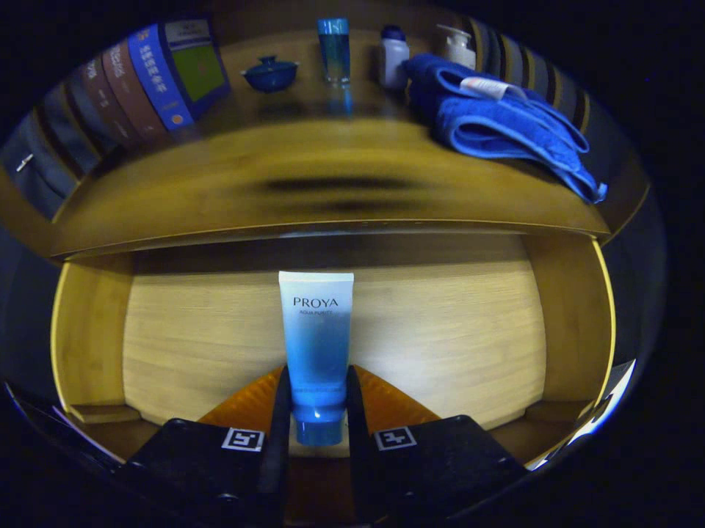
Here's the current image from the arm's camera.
viewer distance to the cosmetic tube located at x=316, y=345 = 11.0 centimetres
camera depth of the tabletop located at x=256, y=191 = 11.7 centimetres
point-to-point distance the spot at pixel x=178, y=174–the tabletop located at x=256, y=191 = 7.9 centimetres
